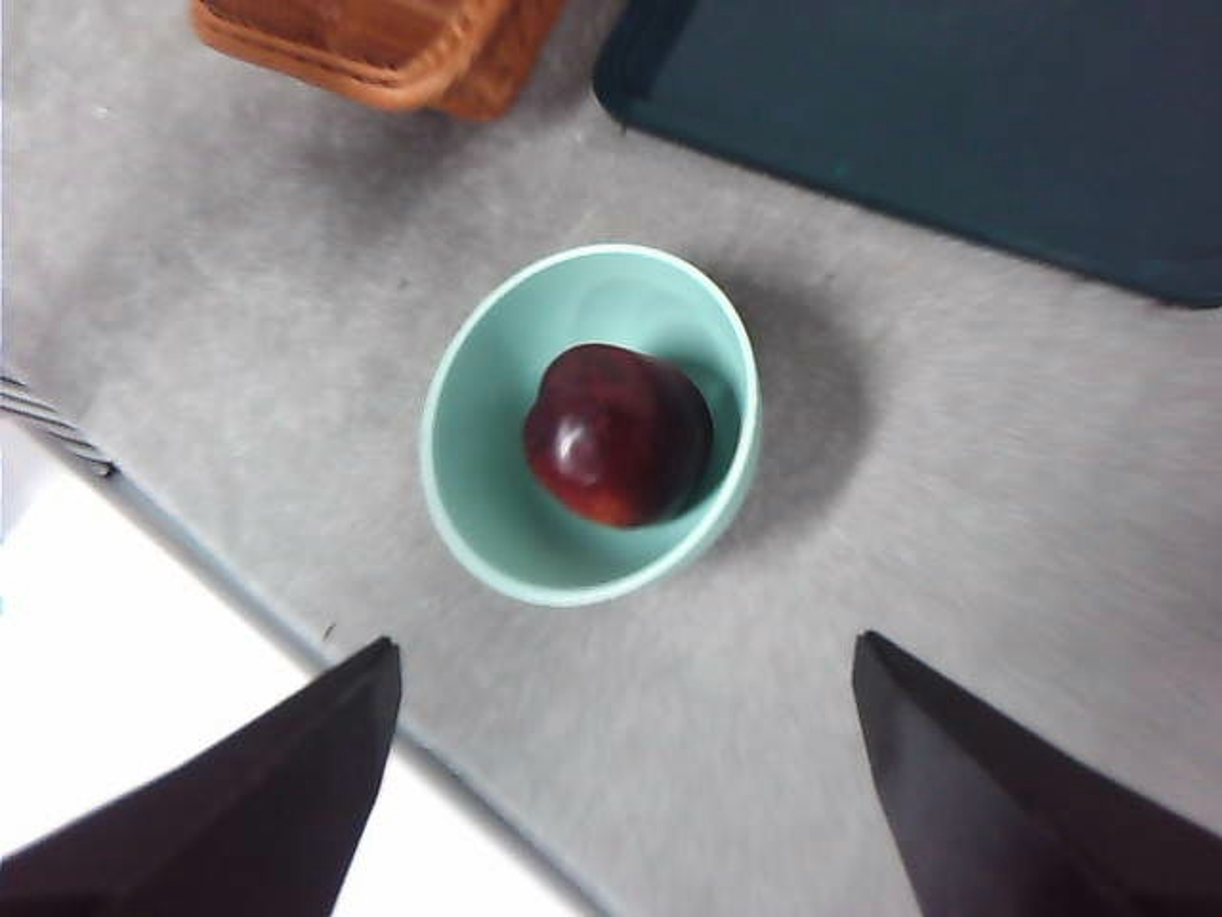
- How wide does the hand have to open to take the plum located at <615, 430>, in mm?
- 63 millimeters.
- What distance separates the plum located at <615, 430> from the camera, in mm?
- 263 millimeters.
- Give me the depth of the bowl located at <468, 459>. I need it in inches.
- 12.4 inches.
